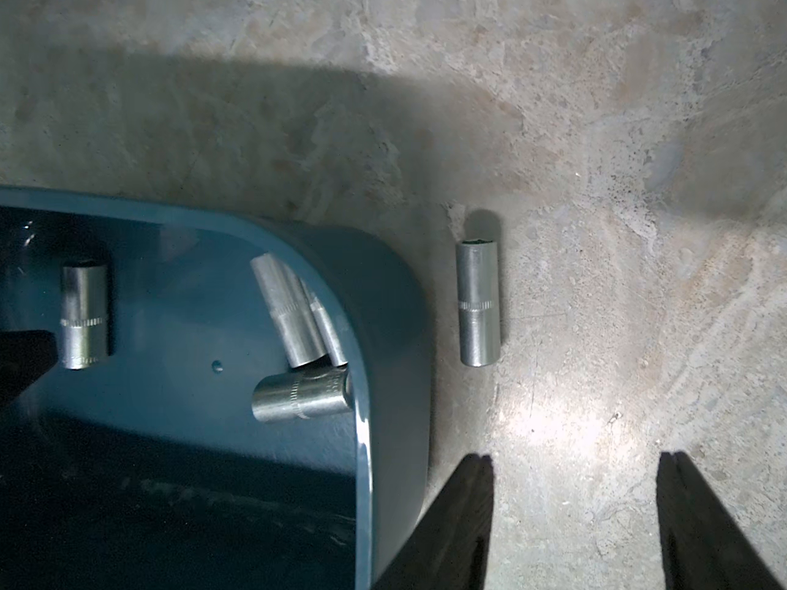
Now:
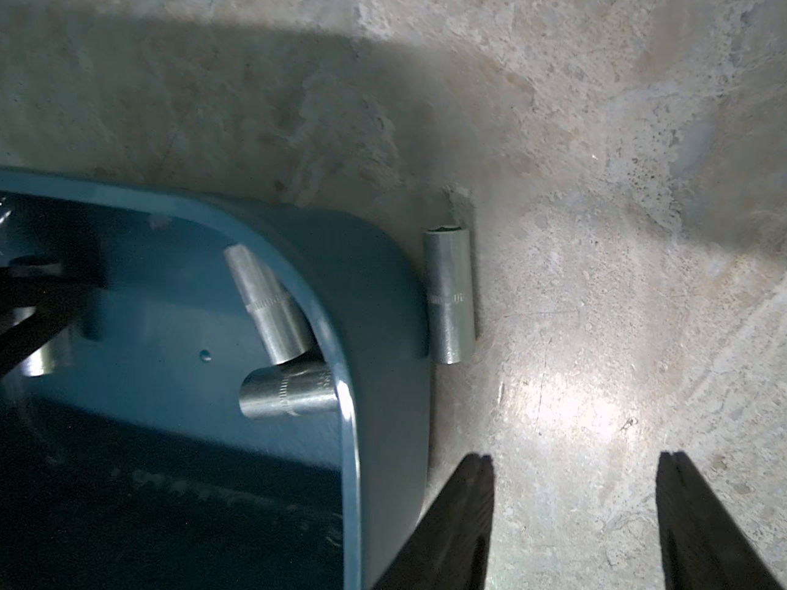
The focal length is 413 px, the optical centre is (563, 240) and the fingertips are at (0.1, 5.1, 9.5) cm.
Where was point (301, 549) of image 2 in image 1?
[303, 551]
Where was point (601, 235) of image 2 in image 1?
[585, 245]
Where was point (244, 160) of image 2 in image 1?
[258, 182]
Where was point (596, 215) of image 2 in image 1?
[580, 226]
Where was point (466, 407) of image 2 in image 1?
[464, 407]
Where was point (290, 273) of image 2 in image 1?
[316, 281]
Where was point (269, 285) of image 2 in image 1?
[292, 292]
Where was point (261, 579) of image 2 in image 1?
[267, 577]
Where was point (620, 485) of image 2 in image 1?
[608, 477]
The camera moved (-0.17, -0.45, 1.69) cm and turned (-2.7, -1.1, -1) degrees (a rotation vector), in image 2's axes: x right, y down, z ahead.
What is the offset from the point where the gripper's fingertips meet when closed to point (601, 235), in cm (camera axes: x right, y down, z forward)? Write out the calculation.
Match in image 1: (585, 245)
Lens distortion: small
Corrected for the turn = (585, 245) rotated by (2.7, 1.1, 1) degrees = (593, 226)
Shift in y = 226 - 235 = -9 px, too small to triangulate
Depth by eye ≈ 15.1 cm
Right of the camera = (x - centre x) * depth / focal length = (601 - 563) * 15.1 / 413 = 1.4 cm
Down from the camera = (y - centre y) * depth / focal length = (235 - 240) * 15.1 / 413 = -0.2 cm
From the fingertips = (right, down, depth) - fingertips = (1.4, -0.2, 15.1) - (0.1, 5.1, 9.5) = (1.3, -5.3, 5.6) cm
Between the fingers? no
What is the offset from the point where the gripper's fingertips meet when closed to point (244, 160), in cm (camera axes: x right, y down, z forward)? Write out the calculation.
Match in image 1: (258, 182)
Lens distortion: small
Corrected for the turn = (258, 182) rotated by (2.7, 1.1, 1) degrees = (269, 158)
Shift in x = 269 - 244 = 25 px
Pixels from centre = 269 - 563 = -294 px
Depth = (focal length * move right - pixels from centre * move ahead) / shift = (413 * (-0.17) - (-294) * 1.69) / 25 = (-70.21 - (-496.86)) / 25 = 426.65 / 25 = 17.1 cm
Right of the camera ≈ -13.3 cm
Down from the camera ≈ -3.1 cm
From the fingertips = (right, down, depth) - fingertips = (-13.3, -3.1, 17.1) - (0.1, 5.1, 9.5) = (-13.4, -8.2, 7.6) cm
Between the fingers? no
